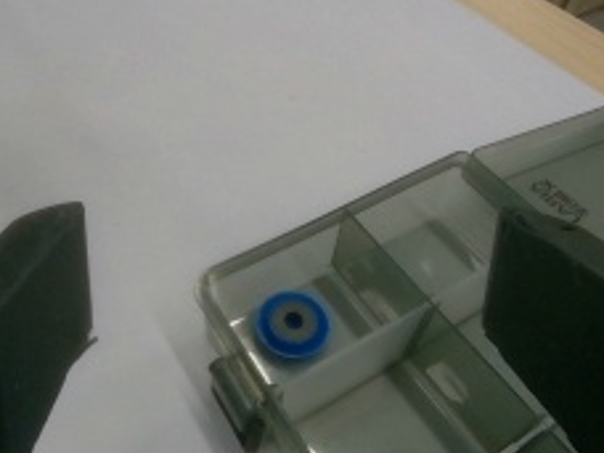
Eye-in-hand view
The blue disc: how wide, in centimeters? 2.9 centimeters.
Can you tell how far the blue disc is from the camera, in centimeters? 23.3 centimeters.
